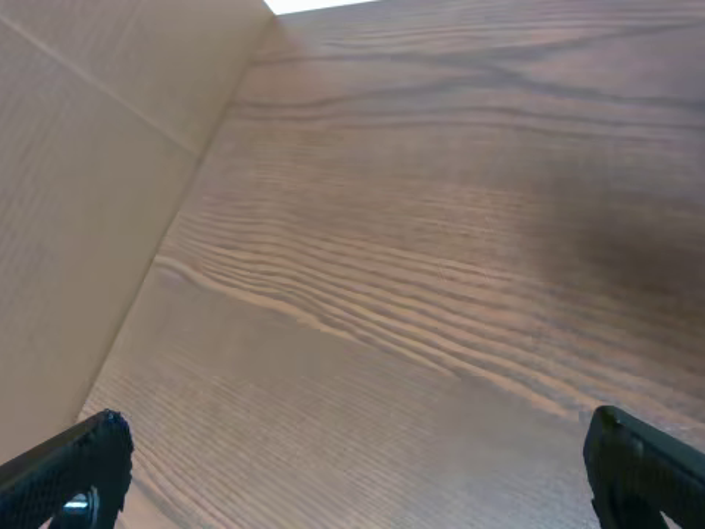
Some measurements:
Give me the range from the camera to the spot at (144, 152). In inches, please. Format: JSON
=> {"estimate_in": 20.4}
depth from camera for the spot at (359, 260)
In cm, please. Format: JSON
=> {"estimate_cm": 39.9}
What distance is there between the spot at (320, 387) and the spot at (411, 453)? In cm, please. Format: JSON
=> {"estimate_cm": 8.9}
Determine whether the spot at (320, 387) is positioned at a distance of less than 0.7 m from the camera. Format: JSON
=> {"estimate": true}
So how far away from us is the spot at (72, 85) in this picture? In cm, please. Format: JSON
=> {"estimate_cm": 45.6}
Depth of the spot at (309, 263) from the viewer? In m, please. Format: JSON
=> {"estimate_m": 0.424}
